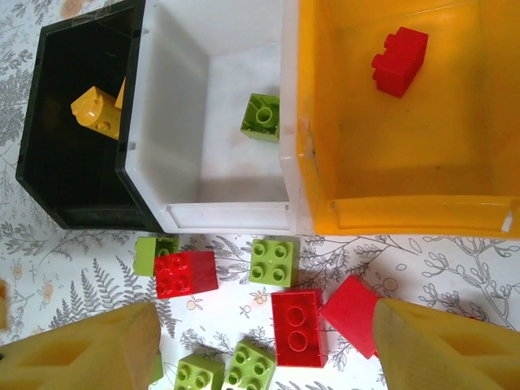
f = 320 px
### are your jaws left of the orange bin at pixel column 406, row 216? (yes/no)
Yes

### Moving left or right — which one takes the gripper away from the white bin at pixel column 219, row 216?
right

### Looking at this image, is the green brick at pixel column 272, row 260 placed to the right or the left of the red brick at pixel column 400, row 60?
left

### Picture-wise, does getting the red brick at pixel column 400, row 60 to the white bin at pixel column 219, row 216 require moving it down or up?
down

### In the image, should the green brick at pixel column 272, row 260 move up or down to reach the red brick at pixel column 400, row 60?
up

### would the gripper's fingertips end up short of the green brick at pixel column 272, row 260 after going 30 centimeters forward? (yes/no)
No

